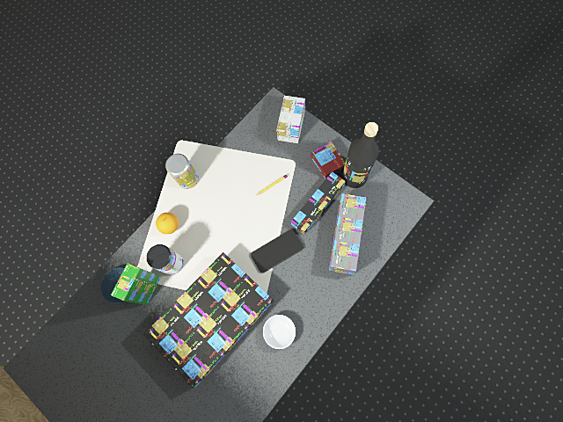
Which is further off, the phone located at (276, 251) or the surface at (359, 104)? the surface at (359, 104)
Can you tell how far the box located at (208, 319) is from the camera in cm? 104.0 cm
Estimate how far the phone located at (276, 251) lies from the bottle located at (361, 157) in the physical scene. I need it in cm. 35.7 cm
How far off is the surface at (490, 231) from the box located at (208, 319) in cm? 137.2 cm
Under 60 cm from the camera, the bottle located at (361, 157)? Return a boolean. false
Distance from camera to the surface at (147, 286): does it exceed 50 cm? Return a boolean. true
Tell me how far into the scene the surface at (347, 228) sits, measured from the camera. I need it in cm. 107.6 cm
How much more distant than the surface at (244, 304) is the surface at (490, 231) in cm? 73.3 cm
